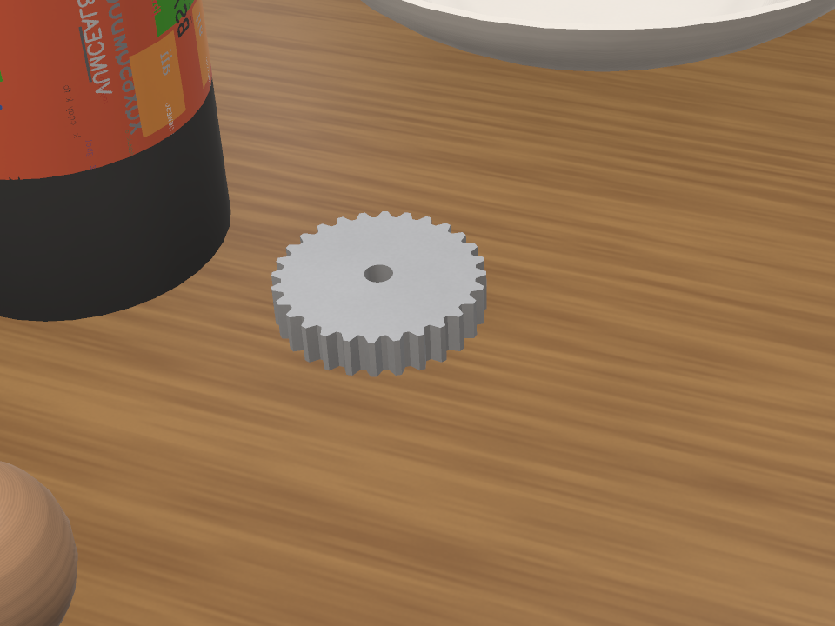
**Question:** Estimate the real-world distance between the gear located at 379,293 and the surface at 104,256. I need it in cm.
**Answer:** approximately 6.4 cm

**Question:** Estimate the real-world distance between the surface at 167,75 and the surface at 504,363. I need it in cm.
**Answer:** approximately 9.8 cm

**Question:** Estimate the real-world distance between the surface at 229,155 and the surface at 110,307. I need it in cm.
**Answer:** approximately 7.0 cm

**Question:** Estimate the real-world distance between the surface at 692,286 and the surface at 315,36. I need it in cm.
**Answer:** approximately 15.8 cm

**Question:** Would you say the gear located at 379,293 sits under 20 cm away from the camera?
**Answer:** no

**Question:** Where along the depth axis is the surface at 229,155, counting from the camera? I need it in cm.
**Answer:** approximately 42.0 cm

